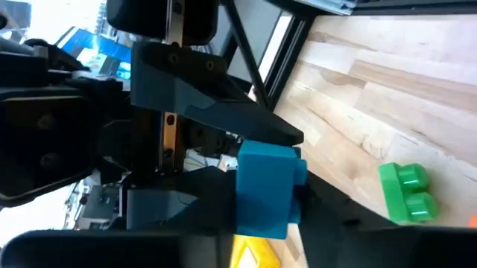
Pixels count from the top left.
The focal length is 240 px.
Estimate the blue block @ (272, 167)'s real width, not how big it looks in the image.
1.9 centimetres
How long is the blue block @ (272, 167) from one end to the other?
[A] 1.5 centimetres [B] 3.3 centimetres [C] 2.2 centimetres
B
Could you estimate how far the yellow block @ (246, 243) is from the camera?
[A] 102.8 centimetres [B] 48.4 centimetres
B
How far is the blue block @ (272, 167) to the yellow block @ (246, 243)?
[A] 45.3 centimetres [B] 31.5 centimetres
A
